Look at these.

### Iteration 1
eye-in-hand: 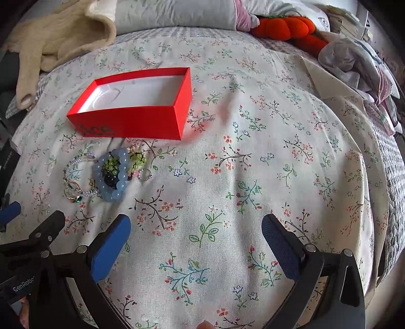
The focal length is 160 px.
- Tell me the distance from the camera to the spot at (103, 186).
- I'd estimate 0.167 m.
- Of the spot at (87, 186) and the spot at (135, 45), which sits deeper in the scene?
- It's the spot at (135, 45).
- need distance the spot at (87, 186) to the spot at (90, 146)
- ~0.065 m

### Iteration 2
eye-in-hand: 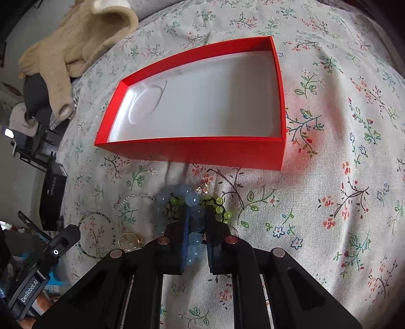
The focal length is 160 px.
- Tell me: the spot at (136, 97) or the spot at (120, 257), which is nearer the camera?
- The spot at (120, 257) is nearer the lens.
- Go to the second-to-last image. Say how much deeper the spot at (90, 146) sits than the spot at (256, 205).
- By about 0.039 m.
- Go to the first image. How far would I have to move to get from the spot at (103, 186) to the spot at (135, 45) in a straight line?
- 0.443 m or so.

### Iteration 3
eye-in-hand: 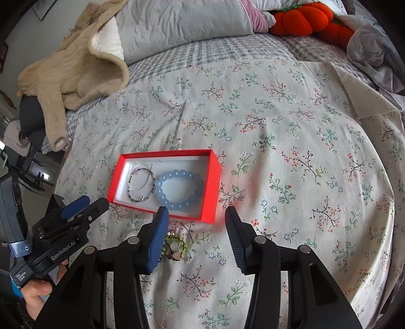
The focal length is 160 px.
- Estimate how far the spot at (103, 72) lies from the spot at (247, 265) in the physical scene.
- Around 0.871 m.
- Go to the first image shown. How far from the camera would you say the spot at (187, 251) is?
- About 0.133 m from the camera.

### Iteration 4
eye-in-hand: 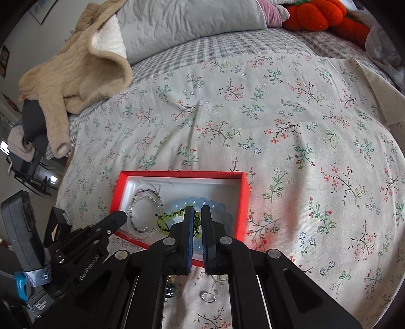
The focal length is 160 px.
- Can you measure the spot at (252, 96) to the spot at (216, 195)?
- Straight line: 0.228 m.
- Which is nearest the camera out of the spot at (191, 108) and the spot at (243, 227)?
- The nearer one is the spot at (243, 227).
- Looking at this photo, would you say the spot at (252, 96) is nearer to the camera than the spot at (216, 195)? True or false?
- False

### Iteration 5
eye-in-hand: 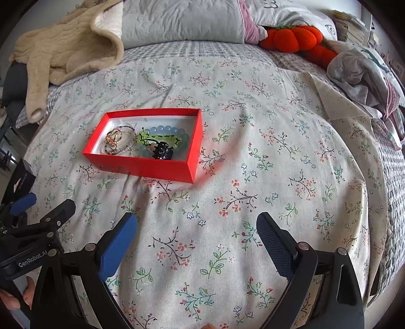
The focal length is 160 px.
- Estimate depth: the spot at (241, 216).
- Close to 0.193 m.
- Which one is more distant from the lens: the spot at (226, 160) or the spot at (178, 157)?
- The spot at (226, 160), it's more distant.
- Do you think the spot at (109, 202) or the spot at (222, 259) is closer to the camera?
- Looks like the spot at (222, 259).
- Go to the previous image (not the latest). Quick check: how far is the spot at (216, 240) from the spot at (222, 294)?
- 0.126 m
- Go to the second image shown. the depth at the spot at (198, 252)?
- Roughly 0.113 m.
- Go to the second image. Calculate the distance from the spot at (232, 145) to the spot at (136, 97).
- I get 0.147 m.
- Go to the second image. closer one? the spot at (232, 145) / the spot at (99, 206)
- That would be the spot at (232, 145).
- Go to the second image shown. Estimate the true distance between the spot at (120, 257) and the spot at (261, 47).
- I'd say 0.168 m.
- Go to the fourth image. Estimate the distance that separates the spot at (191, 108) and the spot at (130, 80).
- Looks like 0.251 m.
